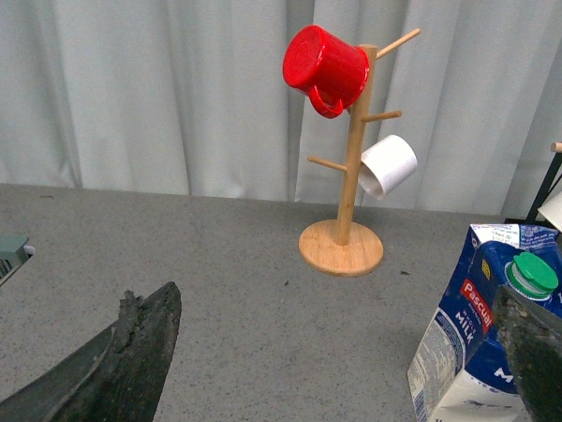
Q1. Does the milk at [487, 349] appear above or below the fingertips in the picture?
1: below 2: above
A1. 1

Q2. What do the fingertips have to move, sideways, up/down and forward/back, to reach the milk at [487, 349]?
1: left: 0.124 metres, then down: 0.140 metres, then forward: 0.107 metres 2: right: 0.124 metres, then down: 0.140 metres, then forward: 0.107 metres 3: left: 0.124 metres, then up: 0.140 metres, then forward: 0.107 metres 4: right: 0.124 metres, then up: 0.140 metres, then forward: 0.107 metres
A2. 2

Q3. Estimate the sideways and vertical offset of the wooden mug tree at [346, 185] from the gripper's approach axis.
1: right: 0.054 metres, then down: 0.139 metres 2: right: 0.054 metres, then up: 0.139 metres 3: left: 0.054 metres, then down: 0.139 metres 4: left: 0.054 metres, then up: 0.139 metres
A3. 1

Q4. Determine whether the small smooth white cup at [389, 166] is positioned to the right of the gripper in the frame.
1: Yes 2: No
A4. 1

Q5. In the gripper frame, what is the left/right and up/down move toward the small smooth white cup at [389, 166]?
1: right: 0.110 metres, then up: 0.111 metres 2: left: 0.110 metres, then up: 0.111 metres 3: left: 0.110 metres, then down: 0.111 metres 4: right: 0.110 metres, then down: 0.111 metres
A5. 4

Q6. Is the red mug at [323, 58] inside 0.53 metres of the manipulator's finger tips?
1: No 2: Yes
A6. 2

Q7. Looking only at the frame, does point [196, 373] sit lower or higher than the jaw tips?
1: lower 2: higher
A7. 1

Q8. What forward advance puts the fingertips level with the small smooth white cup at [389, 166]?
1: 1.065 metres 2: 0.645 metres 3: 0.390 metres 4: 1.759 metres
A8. 3

